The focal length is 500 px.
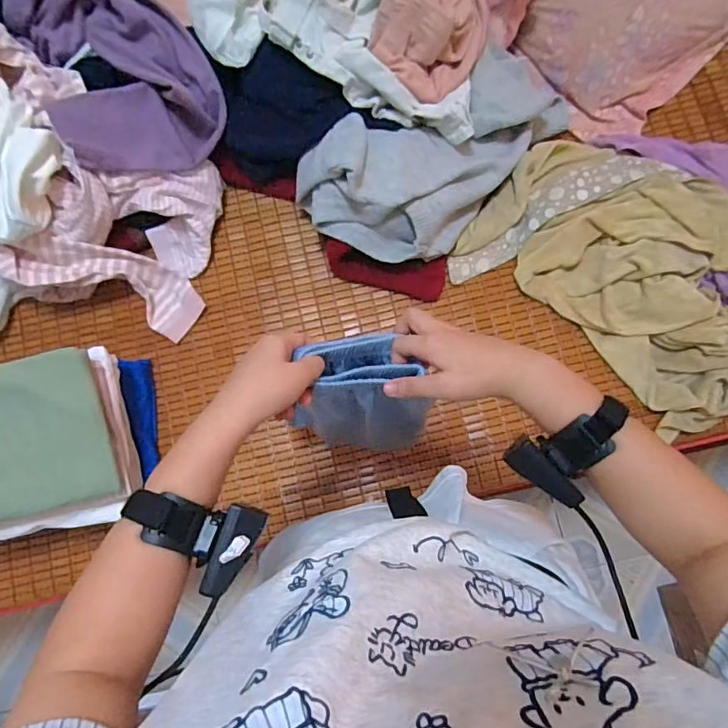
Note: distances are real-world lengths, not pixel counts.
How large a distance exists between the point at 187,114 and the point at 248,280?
274mm

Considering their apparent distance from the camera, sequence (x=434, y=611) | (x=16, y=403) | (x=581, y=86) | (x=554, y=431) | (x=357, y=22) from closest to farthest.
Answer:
1. (x=434, y=611)
2. (x=554, y=431)
3. (x=16, y=403)
4. (x=357, y=22)
5. (x=581, y=86)

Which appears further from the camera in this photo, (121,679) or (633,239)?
(633,239)

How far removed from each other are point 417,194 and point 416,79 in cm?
18.2

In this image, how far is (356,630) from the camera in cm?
24.4

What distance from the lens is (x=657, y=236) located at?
0.821 metres

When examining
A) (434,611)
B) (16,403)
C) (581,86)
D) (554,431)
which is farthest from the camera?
(581,86)

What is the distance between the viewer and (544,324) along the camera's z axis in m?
0.875

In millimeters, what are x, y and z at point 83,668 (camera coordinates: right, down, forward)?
(-172, 187, 295)

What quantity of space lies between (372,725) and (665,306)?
2.667ft

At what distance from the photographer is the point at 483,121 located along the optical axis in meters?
0.870

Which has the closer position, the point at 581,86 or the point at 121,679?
the point at 121,679

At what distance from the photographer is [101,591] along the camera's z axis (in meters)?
0.317

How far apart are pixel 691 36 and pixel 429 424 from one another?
863mm

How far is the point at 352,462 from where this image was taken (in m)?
0.821

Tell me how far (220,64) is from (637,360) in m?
0.829

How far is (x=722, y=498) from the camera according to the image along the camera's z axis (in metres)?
0.352

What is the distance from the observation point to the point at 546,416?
0.399 m

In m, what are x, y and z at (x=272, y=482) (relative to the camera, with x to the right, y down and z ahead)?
(-0.152, 0.197, 0.818)

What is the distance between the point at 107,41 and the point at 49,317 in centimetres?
45.6

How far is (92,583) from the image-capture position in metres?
0.319

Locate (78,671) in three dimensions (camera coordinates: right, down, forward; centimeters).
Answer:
(-17.4, 18.8, 29.3)

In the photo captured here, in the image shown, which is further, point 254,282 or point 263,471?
point 254,282
